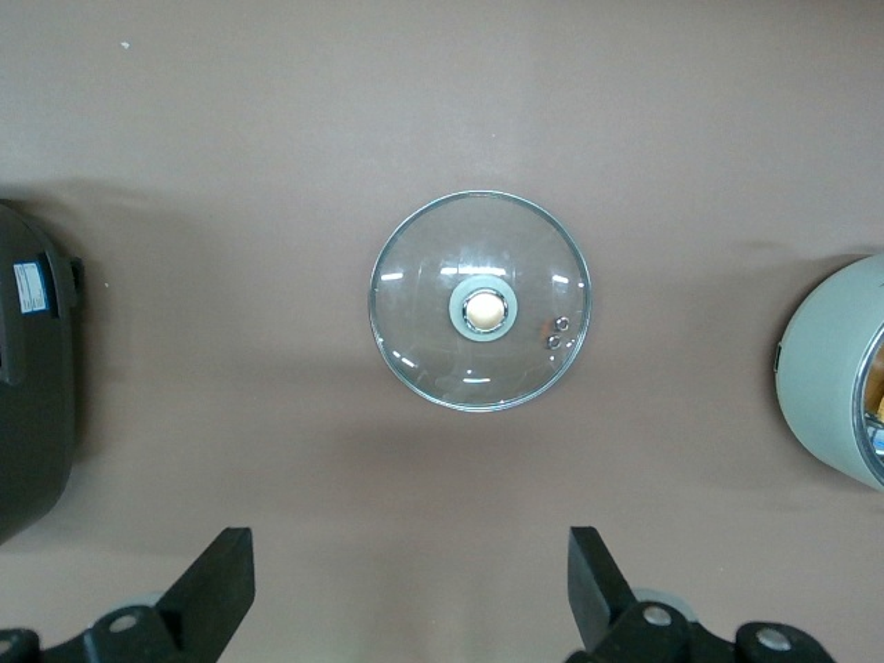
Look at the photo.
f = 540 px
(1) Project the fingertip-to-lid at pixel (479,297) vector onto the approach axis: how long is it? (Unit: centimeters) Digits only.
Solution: 38.1
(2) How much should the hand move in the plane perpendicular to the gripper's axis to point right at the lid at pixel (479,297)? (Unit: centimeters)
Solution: right by 4.3, up by 6.9
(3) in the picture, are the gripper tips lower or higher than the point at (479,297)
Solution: lower
